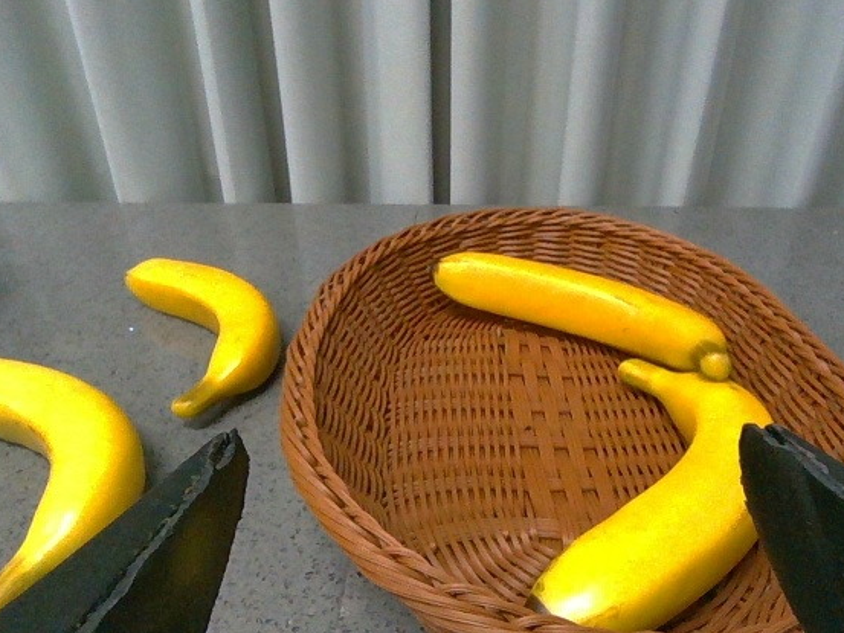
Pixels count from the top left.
**Question:** A person stands across from the camera looking straight at it. To that person, is the curved banana at pixel (25, 403) on the right or left side of the bent banana at pixel (618, 314)?
**Answer:** Right.

**Question:** When the curved banana at pixel (25, 403) is spotted before the bent banana at pixel (618, 314) during a straight side-to-side glance across the photo, toward which side, left or right, is the glance moving?
**Answer:** Right.

